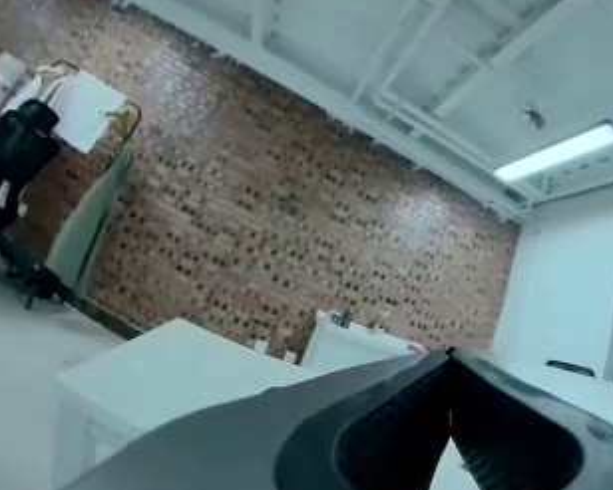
Prompt: Where along the depth axis is the surface at (307, 118), counting from the camera?
1: 1.6 m
2: 2.7 m
Response: 2

Prompt: Estimate the distance that separates the surface at (221, 70) and the surface at (307, 118).
1: 0.9 m
2: 1.8 m
Response: 1

Prompt: By what amount is the surface at (468, 176) deeper than the surface at (420, 112)?
1: 0.4 m
2: 0.2 m
3: 1.0 m
Response: 1

Prompt: which one is more distant the surface at (221, 70) or the surface at (574, 255)
1: the surface at (574, 255)
2: the surface at (221, 70)
Response: 2

Prompt: distance camera the surface at (231, 285)
1: 1.2 m
2: 2.5 m
3: 0.5 m
Response: 2

Prompt: How far back from the lens is the surface at (496, 253)?
1: 3.9 m
2: 2.7 m
Response: 2

Prompt: How much is the distance from the surface at (231, 285) to the surface at (496, 253)?
1: 2.5 m
2: 1.5 m
3: 0.5 m
4: 0.9 m
Response: 1

Prompt: Between the surface at (420, 112) and the surface at (574, 255), how far is it?
1: 1.2 m
2: 4.8 m
3: 3.0 m
4: 1.9 m
Response: 4

